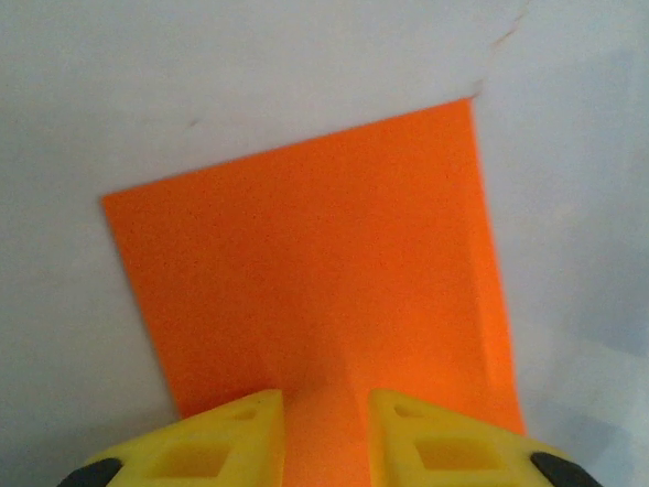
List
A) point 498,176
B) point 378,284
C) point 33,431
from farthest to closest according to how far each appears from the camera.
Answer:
point 498,176
point 378,284
point 33,431

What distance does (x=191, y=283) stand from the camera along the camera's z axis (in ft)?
0.266

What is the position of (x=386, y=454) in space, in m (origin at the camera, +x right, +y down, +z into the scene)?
(0.010, 0.035, 0.071)

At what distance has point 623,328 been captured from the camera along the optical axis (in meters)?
0.216

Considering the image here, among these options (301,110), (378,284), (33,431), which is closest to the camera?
(33,431)

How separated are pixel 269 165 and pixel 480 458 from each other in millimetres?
64

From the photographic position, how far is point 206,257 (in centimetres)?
8.2

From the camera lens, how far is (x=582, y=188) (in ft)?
0.552

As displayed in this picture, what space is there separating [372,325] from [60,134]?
80mm

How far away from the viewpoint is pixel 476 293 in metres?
0.136

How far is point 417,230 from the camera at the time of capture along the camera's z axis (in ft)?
0.381

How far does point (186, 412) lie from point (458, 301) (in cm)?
8.4

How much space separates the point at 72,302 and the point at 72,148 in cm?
2.5

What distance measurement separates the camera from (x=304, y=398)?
0.333 feet

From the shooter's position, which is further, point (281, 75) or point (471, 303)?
point (471, 303)

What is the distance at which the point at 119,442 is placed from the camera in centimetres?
7.8

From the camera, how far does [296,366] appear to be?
0.324 feet

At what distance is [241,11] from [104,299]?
5.7 cm

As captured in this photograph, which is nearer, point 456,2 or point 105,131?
point 105,131

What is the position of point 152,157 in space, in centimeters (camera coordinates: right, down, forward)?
(-3.0, -1.5, 7.4)

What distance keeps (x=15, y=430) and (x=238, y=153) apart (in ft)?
0.196

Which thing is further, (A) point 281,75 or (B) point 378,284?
(B) point 378,284

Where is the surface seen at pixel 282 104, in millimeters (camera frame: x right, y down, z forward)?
(-8, -28, 88)
